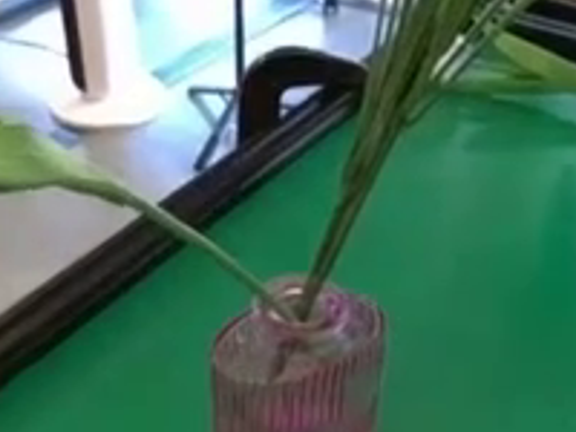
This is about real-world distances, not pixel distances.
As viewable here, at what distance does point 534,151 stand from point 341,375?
310mm

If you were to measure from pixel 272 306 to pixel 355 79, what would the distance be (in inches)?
12.10

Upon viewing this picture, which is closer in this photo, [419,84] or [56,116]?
[419,84]

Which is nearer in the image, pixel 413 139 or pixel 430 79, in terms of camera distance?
pixel 430 79

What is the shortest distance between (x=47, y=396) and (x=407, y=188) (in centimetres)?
25.2

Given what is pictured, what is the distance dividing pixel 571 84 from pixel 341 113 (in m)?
0.165

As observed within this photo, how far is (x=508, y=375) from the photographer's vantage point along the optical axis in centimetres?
42.7

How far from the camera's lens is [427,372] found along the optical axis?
0.428m

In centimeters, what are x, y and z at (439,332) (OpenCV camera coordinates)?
(7.3, 5.7, 45.2)

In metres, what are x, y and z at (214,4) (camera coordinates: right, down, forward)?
(-0.226, -0.635, 2.945)

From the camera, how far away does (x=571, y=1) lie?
2.429ft

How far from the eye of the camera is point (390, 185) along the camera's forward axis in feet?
1.842

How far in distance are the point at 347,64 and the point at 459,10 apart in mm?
299

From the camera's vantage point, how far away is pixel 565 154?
0.594m

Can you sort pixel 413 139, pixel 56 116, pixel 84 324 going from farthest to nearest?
1. pixel 56 116
2. pixel 413 139
3. pixel 84 324

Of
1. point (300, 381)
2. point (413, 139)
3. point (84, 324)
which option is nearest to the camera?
point (300, 381)

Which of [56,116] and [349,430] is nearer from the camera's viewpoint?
[349,430]

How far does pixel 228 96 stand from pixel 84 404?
6.875 feet

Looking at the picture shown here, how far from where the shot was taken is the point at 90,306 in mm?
451

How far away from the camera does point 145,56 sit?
265.3 centimetres

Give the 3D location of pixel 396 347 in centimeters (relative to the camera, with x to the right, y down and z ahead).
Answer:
(5.1, 6.3, 44.3)

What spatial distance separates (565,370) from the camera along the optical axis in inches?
16.97

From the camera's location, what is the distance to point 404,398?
41.3 cm
